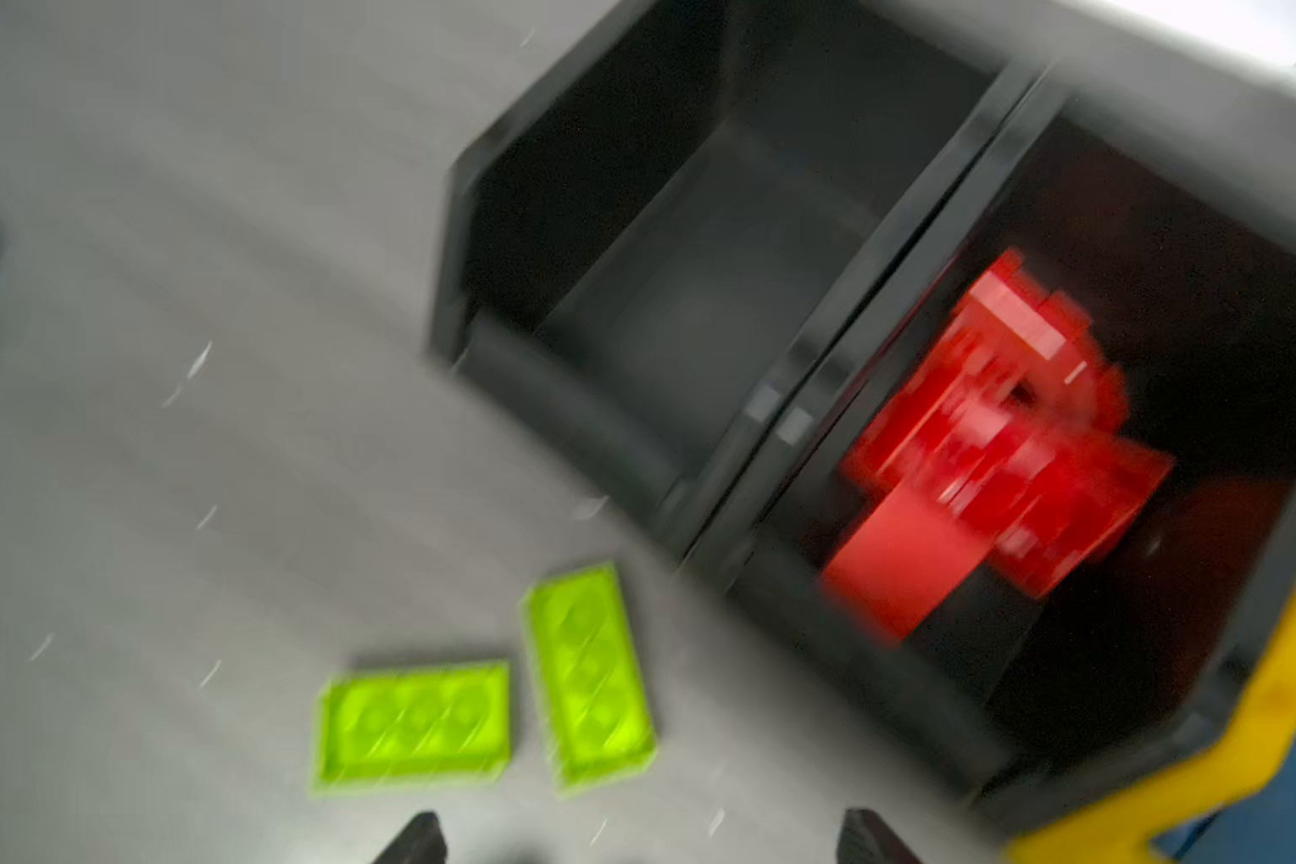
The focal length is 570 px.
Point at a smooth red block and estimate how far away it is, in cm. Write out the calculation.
Position in the image: (912, 553)
Endpoints: (860, 524), (945, 598)
Size in pixels = sqrt((945 - 860)^2 + (598 - 524)^2) = 113 px
Actual size ≈ 3.3 cm
Depth = focal length * actual size / size in pixels = 570 * 3.3 / 113 = 16.6 cm
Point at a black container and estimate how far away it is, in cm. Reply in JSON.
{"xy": [692, 203], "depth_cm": 25.9}
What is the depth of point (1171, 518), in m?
0.176
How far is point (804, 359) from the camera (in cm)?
15.2
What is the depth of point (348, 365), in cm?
24.6
